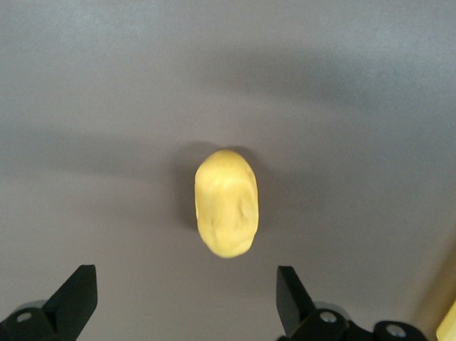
lateral and vertical fingertip move to the potato at (225,181):
Right by 0.9 in, up by 2.0 in
remaining gripper advance to the potato at (225,181):
1.9 in
